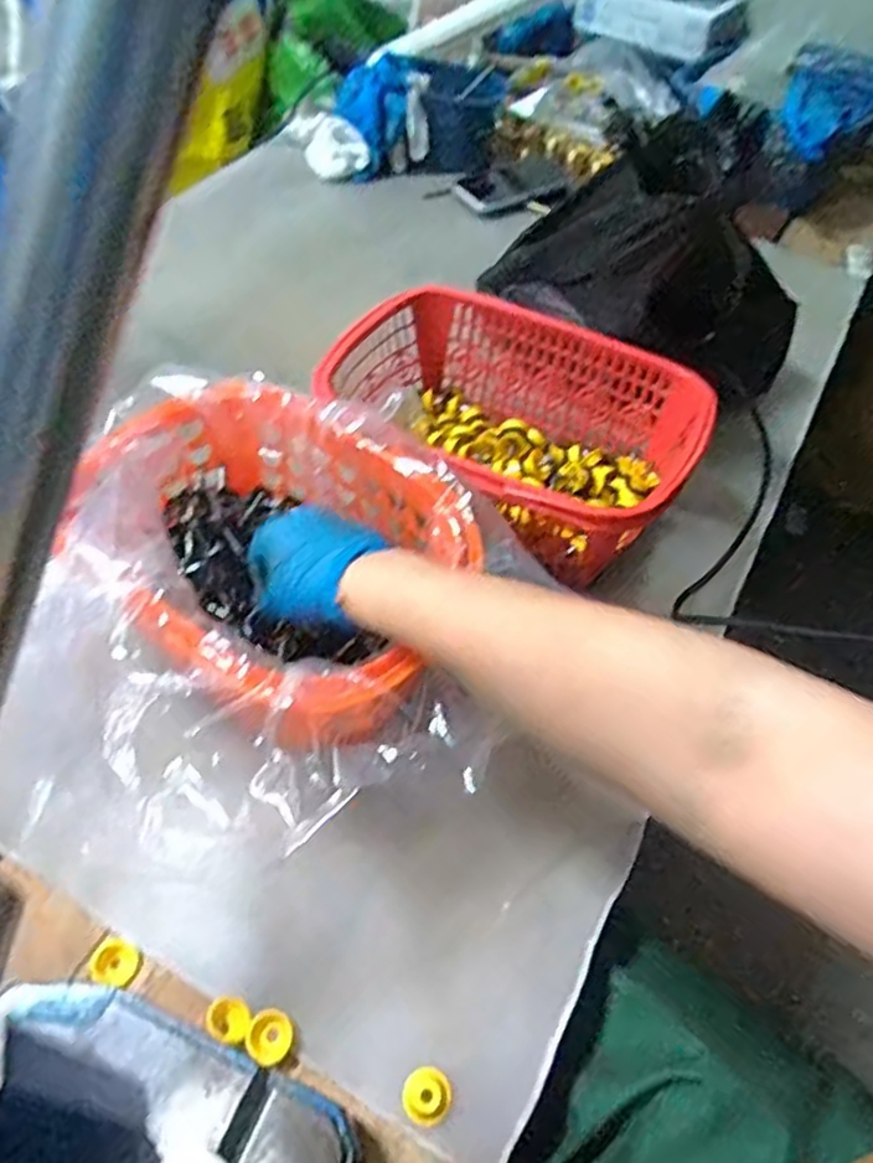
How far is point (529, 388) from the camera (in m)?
0.582
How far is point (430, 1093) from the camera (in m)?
0.411
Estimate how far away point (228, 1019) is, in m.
0.429
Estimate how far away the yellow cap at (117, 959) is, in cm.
46.1
